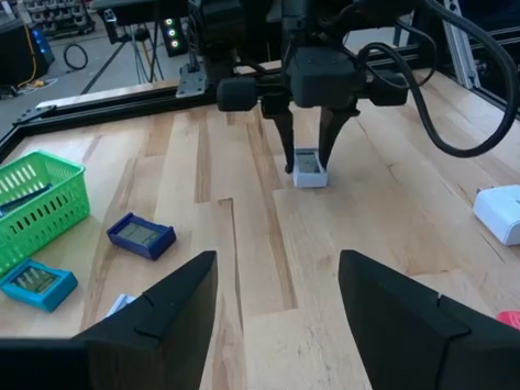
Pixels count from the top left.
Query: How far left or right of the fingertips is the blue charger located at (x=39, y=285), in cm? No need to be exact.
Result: To line the gripper up with the blue charger located at (x=39, y=285), it needs to move 20cm left.
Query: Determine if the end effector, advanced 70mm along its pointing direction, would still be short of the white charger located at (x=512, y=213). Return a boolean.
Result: True
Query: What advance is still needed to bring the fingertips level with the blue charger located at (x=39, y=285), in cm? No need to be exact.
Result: The remaining forward travel before the fingers are even with the blue charger located at (x=39, y=285) is 17cm.
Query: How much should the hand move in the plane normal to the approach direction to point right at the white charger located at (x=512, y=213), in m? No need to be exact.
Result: To line the gripper up with the white charger located at (x=512, y=213) in its own frame, it should move 0.20m right and 0.05m down.
